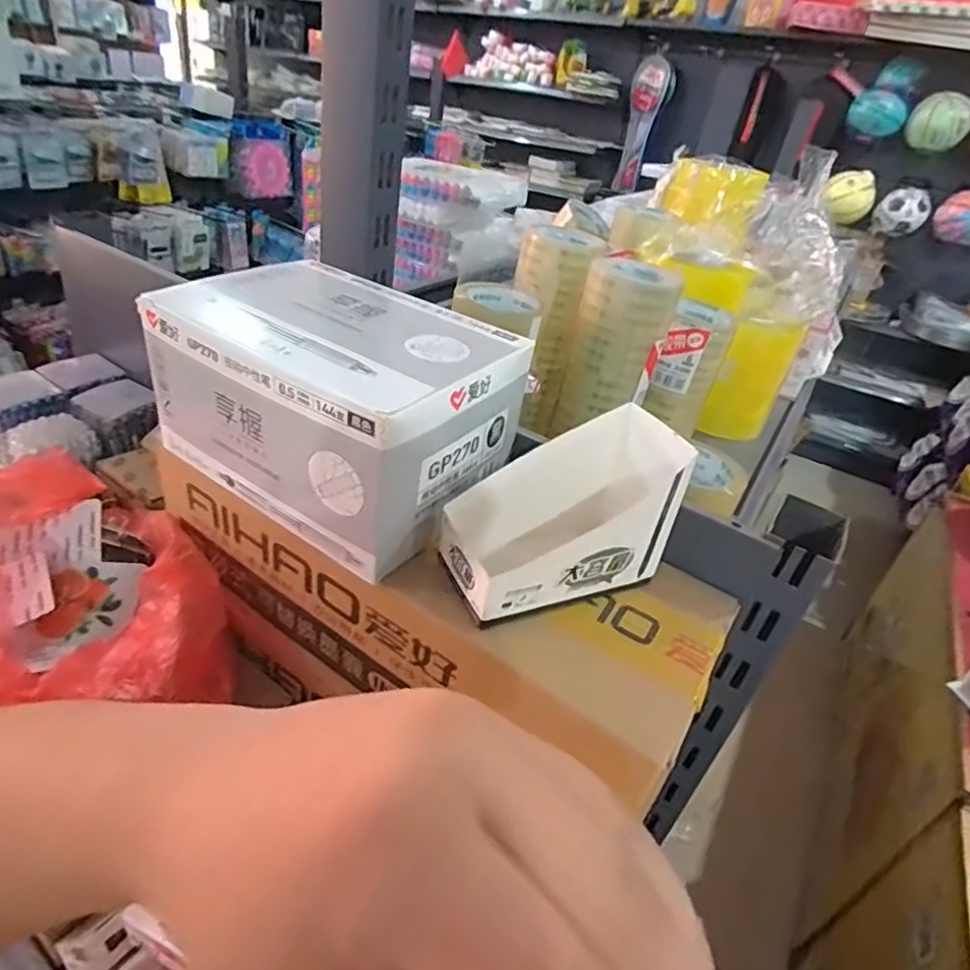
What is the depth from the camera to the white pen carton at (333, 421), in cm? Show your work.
Edge pixels: (136, 312), (510, 451)
True size parallel to the image plane ≈ 28.0 cm
Size in the image = √((510 - 136)² + (451 - 312)²) = 399 px
Focal length ≈ 600 px
Depth = focal length × true size / size in the image = 600 × 28.0 / 399 = 42.1 cm
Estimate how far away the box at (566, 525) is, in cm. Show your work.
Edge pixels: (448, 573), (697, 450)
True size parallel to the image plane ≈ 16.9 cm
Size in the image = √((697 - 448)² + (573 - 450)²) = 278 px
Depth = focal length × true size / size in the image = 600 × 16.9 / 278 = 36.5 cm
